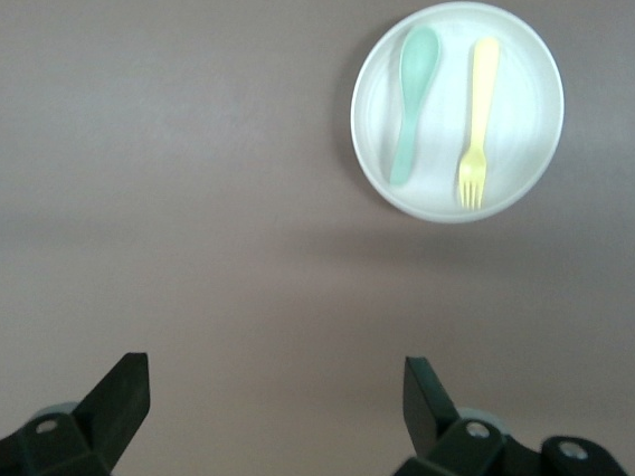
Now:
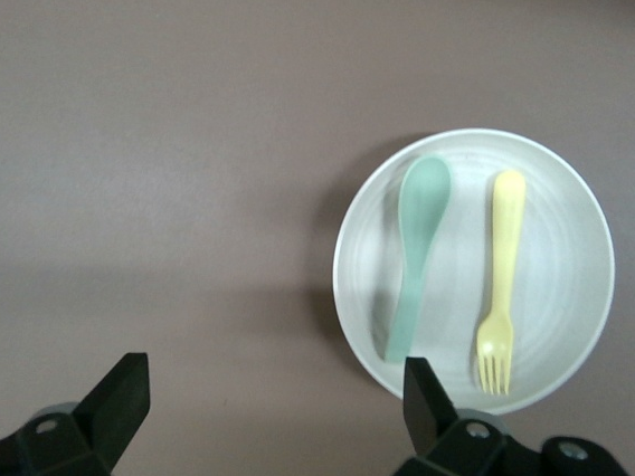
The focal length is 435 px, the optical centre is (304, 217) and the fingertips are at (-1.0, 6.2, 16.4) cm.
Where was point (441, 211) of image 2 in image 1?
[431, 71]
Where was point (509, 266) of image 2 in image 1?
[484, 112]
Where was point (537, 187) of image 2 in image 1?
[508, 49]
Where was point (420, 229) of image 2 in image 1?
[416, 85]
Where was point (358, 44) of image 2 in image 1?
out of view
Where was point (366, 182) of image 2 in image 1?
[373, 49]
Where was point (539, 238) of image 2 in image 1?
[509, 89]
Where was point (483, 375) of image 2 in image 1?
[462, 196]
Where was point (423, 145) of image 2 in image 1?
[418, 19]
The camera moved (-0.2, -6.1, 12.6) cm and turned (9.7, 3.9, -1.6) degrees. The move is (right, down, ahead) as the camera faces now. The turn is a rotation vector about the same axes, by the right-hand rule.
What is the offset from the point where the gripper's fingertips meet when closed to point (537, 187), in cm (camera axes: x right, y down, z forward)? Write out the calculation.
Same point in image 1: (508, 49)
Lens distortion: small
Corrected for the turn = (508, 49) rotated by (-9.7, -3.9, 1.6) degrees = (468, 137)
Disparity in x = 468 - 537 = -69 px
Pixels from centre = 468 - 304 = 164 px
Depth = (focal length * move right - pixels from centre * move ahead) / disparity = (435 * (-0.2) - 164 * 12.6) / (-69) = (-87 - 2066.4) / (-69) = -2153.4 / (-69) = 31.2 cm
Right of the camera = (x - centre x) * depth / focal length = (537 - 304) * 31.2 / 435 = 16.7 cm
Down from the camera = (y - centre y) * depth / focal length = (187 - 217) * 31.2 / 435 = -2.2 cm
Offset = (right, down, depth) - fingertips = (16.7, -2.2, 31.2) - (-1.0, 6.2, 16.4) = (17.7, -8.4, 14.8) cm
Would closing now pinch that exact spot? no
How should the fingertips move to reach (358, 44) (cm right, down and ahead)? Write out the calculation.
Same point in image 1: out of view, so can't triangulate
Depth by eye ~ 31.7 cm
Right of the camera = (x - centre x) * depth / focal length = (358 - 304) * 31.7 / 435 = 3.9 cm
Down from the camera = (y - centre y) * depth / focal length = (44 - 217) * 31.7 / 435 = -12.6 cm
Offset = (right, down, depth) - fingertips = (3.9, -12.6, 31.7) - (-1.0, 6.2, 16.4) = (4.9, -18.8, 15.3) cm
Would closing now pinch that exact spot? no
